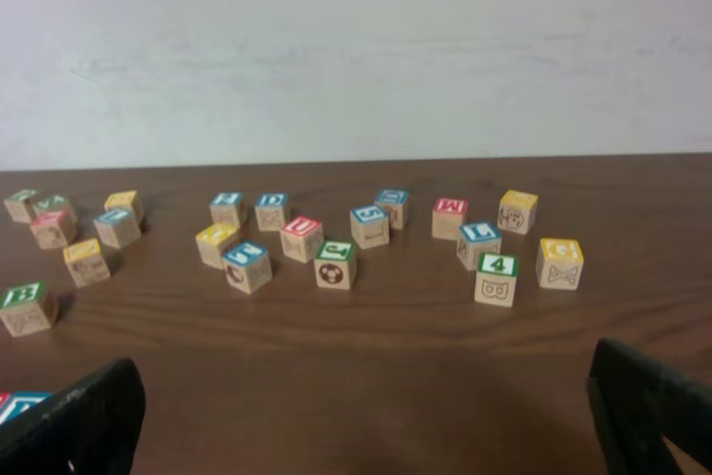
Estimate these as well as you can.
For the yellow cube located at (517, 209), the width is 1.3 in.
The image puts the yellow cube located at (517, 209) at a depth of 16.9 in.
